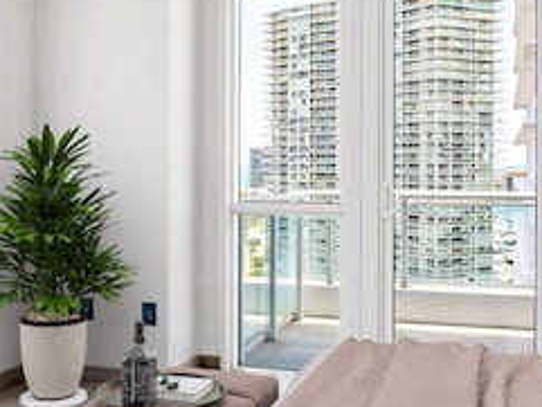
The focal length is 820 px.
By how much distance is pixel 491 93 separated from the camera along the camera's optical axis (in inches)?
177

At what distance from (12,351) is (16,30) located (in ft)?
5.92

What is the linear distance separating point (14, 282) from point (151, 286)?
760 millimetres

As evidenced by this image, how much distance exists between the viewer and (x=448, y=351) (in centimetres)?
293

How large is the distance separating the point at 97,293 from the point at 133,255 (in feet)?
1.15

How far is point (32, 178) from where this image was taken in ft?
13.7

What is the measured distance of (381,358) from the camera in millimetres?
2865

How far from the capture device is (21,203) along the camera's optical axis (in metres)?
4.10

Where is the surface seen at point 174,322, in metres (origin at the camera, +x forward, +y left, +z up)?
(4.63, 0.54, -0.66)

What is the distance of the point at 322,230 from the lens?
189 inches

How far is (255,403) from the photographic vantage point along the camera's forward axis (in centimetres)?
294

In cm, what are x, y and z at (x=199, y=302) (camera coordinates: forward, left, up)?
(493, 43, -58)

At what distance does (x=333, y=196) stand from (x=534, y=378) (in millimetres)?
2219

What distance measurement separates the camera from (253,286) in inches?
196

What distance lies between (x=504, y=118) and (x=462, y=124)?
0.74 ft

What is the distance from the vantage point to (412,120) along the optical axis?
4.60m

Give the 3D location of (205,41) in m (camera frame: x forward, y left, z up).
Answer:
(4.88, 0.39, 0.97)

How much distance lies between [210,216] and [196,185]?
20 centimetres
